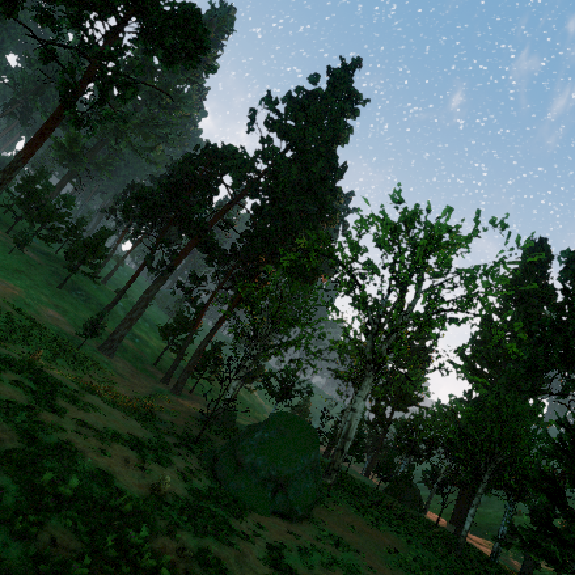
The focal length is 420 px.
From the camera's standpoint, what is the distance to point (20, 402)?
55.4 feet

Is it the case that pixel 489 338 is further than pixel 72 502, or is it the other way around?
pixel 489 338

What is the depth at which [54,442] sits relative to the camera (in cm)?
1477

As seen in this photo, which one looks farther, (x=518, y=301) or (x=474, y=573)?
(x=518, y=301)

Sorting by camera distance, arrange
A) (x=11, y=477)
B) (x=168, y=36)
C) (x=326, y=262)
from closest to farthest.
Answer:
(x=11, y=477) < (x=168, y=36) < (x=326, y=262)

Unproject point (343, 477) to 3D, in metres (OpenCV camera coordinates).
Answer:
(4.36, 14.08, 30.84)

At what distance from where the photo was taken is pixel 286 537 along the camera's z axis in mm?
19378

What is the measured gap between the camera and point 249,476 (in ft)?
75.6

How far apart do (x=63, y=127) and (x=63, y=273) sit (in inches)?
1358

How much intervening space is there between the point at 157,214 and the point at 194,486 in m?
29.4

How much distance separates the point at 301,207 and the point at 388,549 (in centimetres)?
3127

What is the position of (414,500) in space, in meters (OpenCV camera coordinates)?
(12.38, 20.49, 39.04)

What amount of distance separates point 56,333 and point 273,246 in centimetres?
1937

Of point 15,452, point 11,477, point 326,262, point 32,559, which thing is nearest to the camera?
point 32,559

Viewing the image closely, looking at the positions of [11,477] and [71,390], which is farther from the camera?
[71,390]

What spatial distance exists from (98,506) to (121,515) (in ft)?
2.35

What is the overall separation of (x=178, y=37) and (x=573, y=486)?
1437 inches

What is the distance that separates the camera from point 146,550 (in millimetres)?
10945

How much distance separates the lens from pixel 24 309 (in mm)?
36076

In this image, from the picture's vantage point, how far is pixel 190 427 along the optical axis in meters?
31.8

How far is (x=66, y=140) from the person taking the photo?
72515mm

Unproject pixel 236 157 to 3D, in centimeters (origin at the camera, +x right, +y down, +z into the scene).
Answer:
(-542, -1471, 4860)

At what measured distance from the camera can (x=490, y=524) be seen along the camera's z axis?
54926 mm
